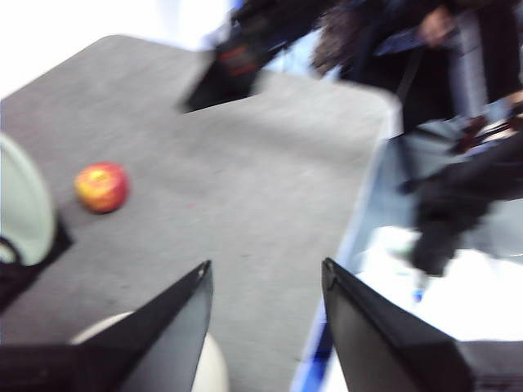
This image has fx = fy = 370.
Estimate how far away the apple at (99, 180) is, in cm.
55.1
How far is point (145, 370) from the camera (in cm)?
7.5
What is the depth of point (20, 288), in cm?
48.7
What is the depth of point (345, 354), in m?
0.106
